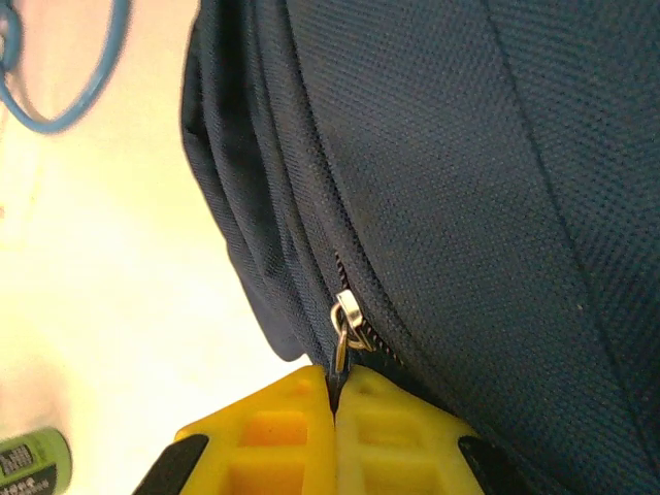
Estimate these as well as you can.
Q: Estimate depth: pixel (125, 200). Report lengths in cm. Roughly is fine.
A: 27 cm
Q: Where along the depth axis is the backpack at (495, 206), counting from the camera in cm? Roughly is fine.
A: 8 cm
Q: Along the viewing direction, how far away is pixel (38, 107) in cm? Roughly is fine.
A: 32 cm
